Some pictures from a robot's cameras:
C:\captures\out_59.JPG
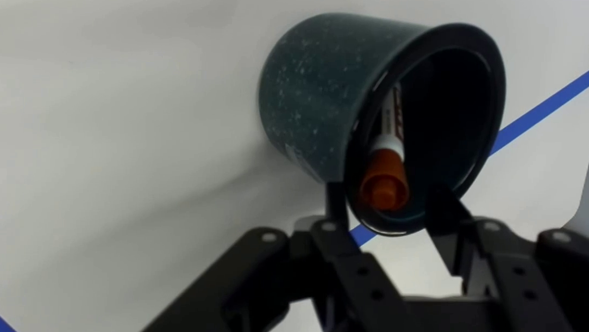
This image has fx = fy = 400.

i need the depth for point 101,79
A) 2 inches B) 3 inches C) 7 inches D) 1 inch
C
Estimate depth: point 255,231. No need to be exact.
5 inches.
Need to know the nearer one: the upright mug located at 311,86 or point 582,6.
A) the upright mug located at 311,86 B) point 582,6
A
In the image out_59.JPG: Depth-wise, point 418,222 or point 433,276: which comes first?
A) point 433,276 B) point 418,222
B
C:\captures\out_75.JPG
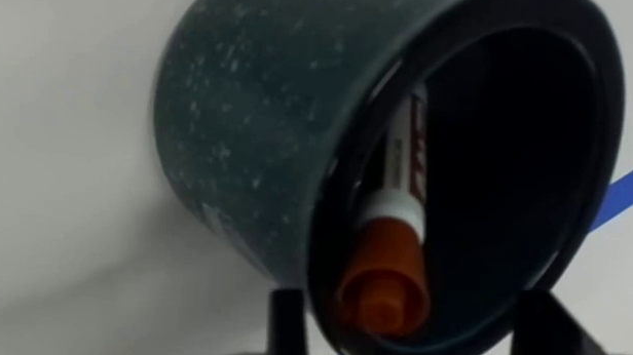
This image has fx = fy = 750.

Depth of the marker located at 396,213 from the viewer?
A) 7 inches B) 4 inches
A
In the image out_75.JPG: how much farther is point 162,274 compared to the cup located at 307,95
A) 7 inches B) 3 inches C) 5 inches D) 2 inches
B
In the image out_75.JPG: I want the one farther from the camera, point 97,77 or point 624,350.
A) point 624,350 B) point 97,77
A
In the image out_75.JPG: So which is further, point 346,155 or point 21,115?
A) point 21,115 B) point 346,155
A
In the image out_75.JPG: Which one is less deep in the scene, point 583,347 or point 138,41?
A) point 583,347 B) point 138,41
A
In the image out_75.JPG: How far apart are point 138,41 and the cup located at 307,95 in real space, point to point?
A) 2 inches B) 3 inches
B
